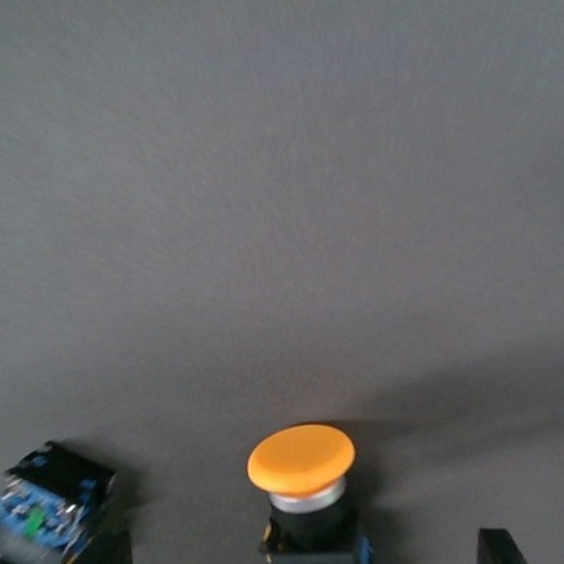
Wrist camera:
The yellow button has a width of 3.7 cm.
